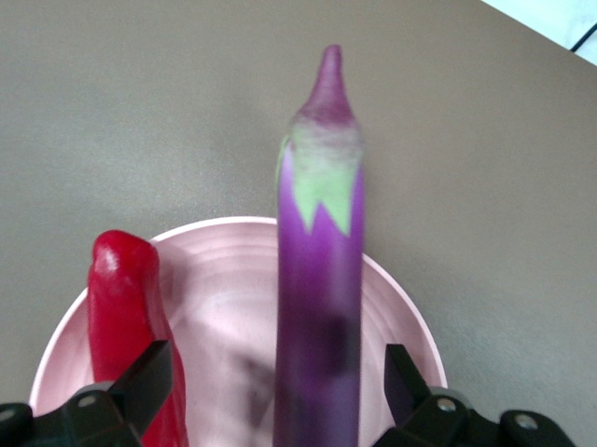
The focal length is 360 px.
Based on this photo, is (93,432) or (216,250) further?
(216,250)

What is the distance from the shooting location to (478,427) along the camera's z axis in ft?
0.330

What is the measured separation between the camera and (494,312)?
20.8 cm

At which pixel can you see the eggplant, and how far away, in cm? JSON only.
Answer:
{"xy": [318, 279], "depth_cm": 18.1}

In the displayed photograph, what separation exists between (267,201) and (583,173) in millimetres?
191

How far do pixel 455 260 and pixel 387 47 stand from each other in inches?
5.22

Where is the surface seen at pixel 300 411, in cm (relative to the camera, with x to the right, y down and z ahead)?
(0.0, 9.0, 17.7)

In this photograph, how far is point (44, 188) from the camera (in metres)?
0.197

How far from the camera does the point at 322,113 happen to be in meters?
0.207

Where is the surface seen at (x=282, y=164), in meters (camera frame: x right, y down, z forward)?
(-0.011, -0.035, 0.202)

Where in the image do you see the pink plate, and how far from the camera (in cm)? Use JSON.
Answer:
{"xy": [225, 279], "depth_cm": 19.1}

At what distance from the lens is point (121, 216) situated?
19.9 cm

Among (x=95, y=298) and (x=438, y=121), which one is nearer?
(x=95, y=298)

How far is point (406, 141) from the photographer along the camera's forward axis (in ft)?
0.692

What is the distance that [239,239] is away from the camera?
184mm

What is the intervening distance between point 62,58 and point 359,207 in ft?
0.616

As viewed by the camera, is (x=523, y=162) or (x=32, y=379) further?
(x=523, y=162)

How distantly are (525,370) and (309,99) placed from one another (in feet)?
0.659

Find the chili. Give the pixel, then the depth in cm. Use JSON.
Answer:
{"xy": [121, 297], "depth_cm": 14.3}

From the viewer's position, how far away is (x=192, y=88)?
206 mm
